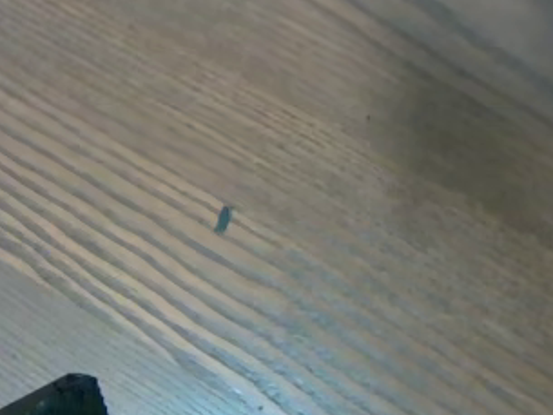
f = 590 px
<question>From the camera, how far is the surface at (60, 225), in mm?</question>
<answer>326 mm from the camera.</answer>
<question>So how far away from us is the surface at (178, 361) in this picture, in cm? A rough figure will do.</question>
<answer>30 cm.</answer>
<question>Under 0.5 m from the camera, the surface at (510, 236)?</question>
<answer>Yes</answer>
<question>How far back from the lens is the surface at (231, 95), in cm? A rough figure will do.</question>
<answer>That's 32 cm.</answer>
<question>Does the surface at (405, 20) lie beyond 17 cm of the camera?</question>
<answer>Yes</answer>
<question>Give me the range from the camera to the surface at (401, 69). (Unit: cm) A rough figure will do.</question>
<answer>31 cm.</answer>
